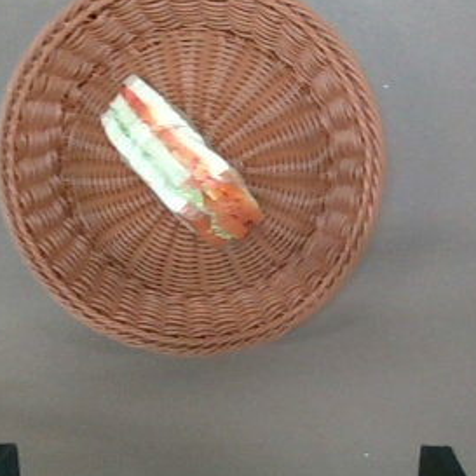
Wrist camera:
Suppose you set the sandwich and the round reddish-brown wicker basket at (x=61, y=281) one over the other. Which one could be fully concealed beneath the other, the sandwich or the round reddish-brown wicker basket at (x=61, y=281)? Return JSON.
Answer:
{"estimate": "the sandwich"}
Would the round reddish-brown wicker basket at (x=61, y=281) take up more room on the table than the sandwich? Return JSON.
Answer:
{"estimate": "yes"}
